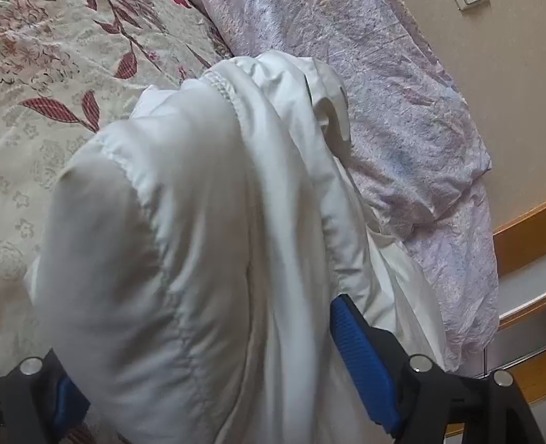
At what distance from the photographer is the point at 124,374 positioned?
65mm

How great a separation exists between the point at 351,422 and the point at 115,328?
10.0cm

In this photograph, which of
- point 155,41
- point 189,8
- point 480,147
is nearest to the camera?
point 155,41

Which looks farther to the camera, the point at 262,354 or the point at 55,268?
the point at 262,354

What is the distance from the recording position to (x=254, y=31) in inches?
13.93

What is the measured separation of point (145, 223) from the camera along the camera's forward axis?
6.6 cm

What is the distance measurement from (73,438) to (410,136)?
1.700 feet

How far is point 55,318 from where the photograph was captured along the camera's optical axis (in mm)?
60

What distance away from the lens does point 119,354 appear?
6.4 cm

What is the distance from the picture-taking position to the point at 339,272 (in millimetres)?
133

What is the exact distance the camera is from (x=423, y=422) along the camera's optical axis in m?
0.058

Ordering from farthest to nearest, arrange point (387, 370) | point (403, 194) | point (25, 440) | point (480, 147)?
point (480, 147), point (403, 194), point (387, 370), point (25, 440)

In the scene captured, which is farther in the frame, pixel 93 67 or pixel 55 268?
pixel 93 67

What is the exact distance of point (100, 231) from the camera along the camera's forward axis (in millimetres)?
59

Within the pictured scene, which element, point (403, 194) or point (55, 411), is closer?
point (55, 411)

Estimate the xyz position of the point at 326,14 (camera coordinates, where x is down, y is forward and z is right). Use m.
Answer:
(-0.297, 0.388, 0.088)

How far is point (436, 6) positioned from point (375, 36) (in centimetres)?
22.9

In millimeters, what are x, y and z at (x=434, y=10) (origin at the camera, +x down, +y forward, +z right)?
(-399, 456, 330)

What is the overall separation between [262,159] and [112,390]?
87 mm

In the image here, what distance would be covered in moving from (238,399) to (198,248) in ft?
0.151

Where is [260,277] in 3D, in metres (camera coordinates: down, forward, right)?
(0.017, 0.101, -0.004)

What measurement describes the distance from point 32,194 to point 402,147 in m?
0.471

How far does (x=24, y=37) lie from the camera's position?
0.106 meters
